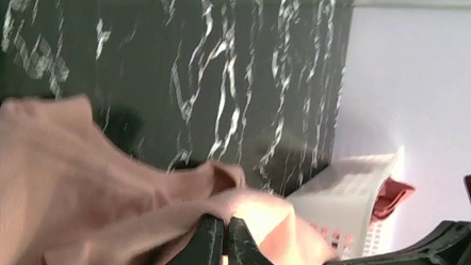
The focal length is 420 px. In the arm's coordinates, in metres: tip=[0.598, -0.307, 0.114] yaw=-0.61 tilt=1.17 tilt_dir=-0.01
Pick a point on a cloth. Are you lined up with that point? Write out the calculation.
Cloth: at (72, 216)
Where the gripper would land if lowered vertically: (58, 185)
Offset right in the picture ~ 0.004 m
Offset up in the picture ~ -0.016 m
Picture right, in the arm's axes = (cos(yaw), sin(yaw)) = (cos(-0.61), sin(-0.61)) = (0.820, -0.573)
Picture up, in the arm's axes = (-sin(yaw), cos(yaw)) = (0.573, 0.820)
Move = offset right * picture right + offset up * picture up = 0.004 * (0.820, -0.573) + (-0.016) * (0.573, 0.820) = (-0.006, -0.015) m
New position = tip + move = (0.598, -0.307) + (-0.006, -0.015) = (0.592, -0.322) m
Distance to move = sqrt((-0.006)**2 + (-0.015)**2) = 0.016 m
Lined up (within 0.02 m)? 0.016 < 0.02, so yes
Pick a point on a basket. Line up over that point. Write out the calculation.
Basket: at (335, 202)
Where the gripper would land if lowered vertically: (58, 185)
Offset right in the picture ~ 0.291 m
Offset up in the picture ~ -0.102 m
Picture right, in the arm's axes = (cos(yaw), sin(yaw)) = (cos(-0.61), sin(-0.61)) = (0.820, -0.573)
Picture up, in the arm's axes = (-sin(yaw), cos(yaw)) = (0.573, 0.820)
Move = offset right * picture right + offset up * picture up = 0.291 * (0.820, -0.573) + (-0.102) * (0.573, 0.820) = (0.180, -0.250) m
New position = tip + move = (0.598, -0.307) + (0.180, -0.250) = (0.778, -0.557) m
Distance to move = sqrt(0.180**2 + (-0.250)**2) = 0.308 m
Lined up before moving (within 0.02 m)? 0.308 >= 0.02, so no
